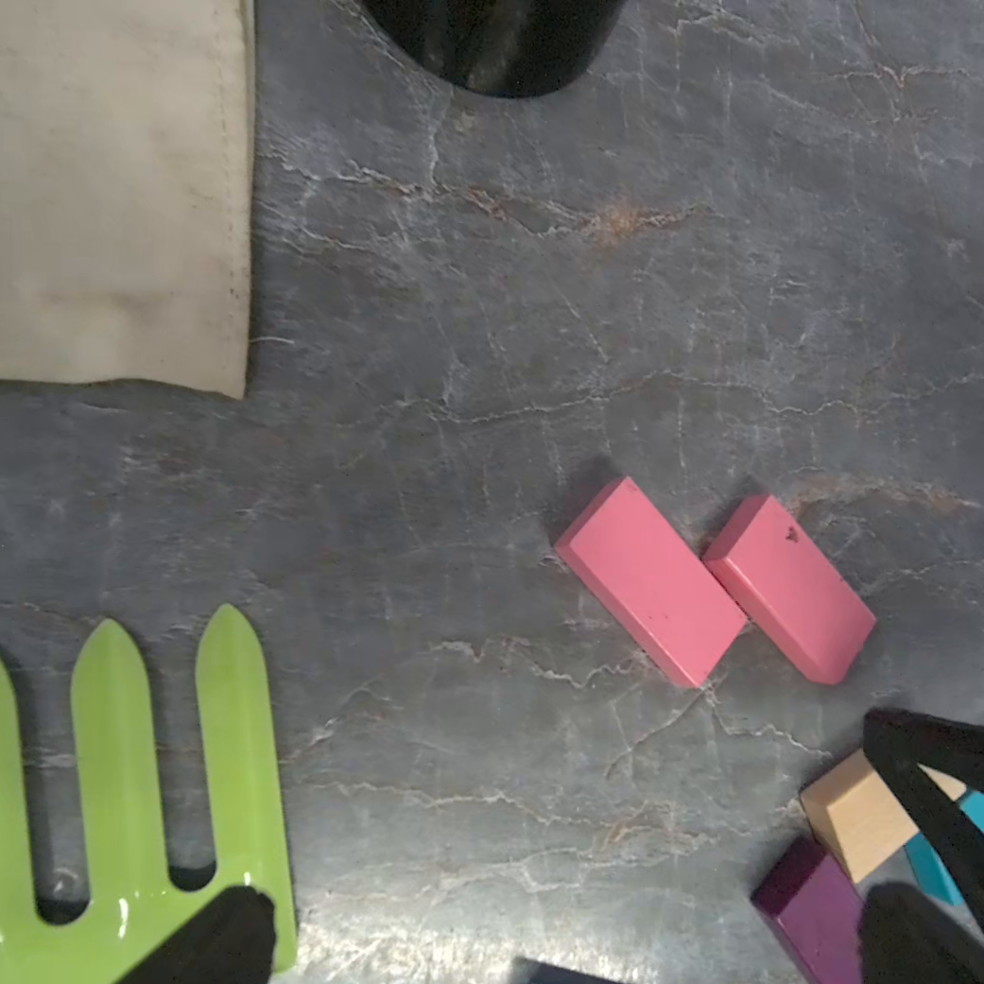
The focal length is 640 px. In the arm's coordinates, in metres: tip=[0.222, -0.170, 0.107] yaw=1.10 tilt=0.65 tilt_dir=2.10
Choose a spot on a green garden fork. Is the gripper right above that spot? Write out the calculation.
Green garden fork: pixel (109, 835)
Spot straight below the gripper: (426, 768)
Offset right in the picture ≈ -0.076 m
Offset up in the picture ≈ -0.007 m
Picture right, in the arm's axes = (cos(yaw), sin(yaw)) = (cos(1.10), sin(1.10)) = (0.454, 0.891)
Picture up, in the arm's axes = (-sin(yaw), cos(yaw)) = (-0.891, 0.454)
Move = offset right × picture right + offset up × picture up = -0.076 × (0.454, 0.891) + (-0.007) × (-0.891, 0.454) = (-0.028, -0.071) m
Goal = tip + move = (0.222, -0.170) + (-0.028, -0.071) = (0.194, -0.241) m
Distance to move = √((-0.028)² + (-0.071)²) = 0.076 m
Lined up (within 0.02 m)? 0.076 ≥ 0.02, so no
